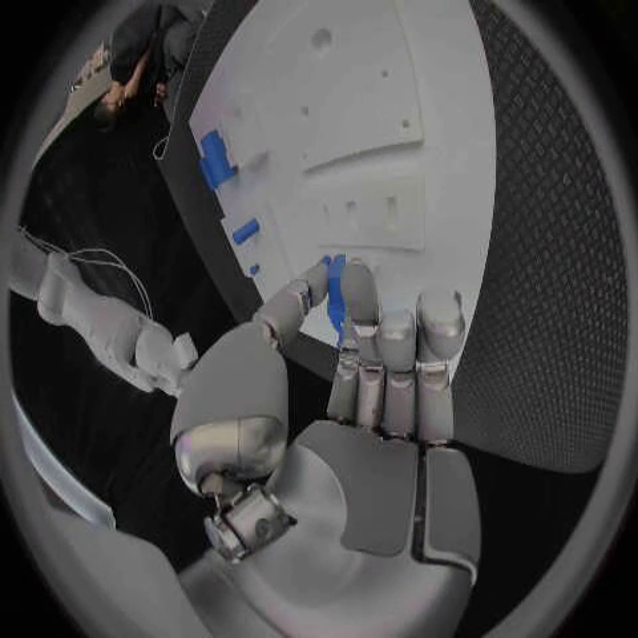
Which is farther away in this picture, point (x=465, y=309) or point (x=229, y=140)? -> point (x=229, y=140)
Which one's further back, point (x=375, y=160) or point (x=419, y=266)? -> point (x=419, y=266)
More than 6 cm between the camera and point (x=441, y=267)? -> yes
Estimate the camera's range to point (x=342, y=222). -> 14.9 cm
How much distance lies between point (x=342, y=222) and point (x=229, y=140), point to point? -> 15.8 cm
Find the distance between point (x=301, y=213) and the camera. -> 17.7 cm
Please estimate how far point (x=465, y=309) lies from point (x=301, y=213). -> 17.3 cm
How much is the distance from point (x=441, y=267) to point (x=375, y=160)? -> 8.3 cm
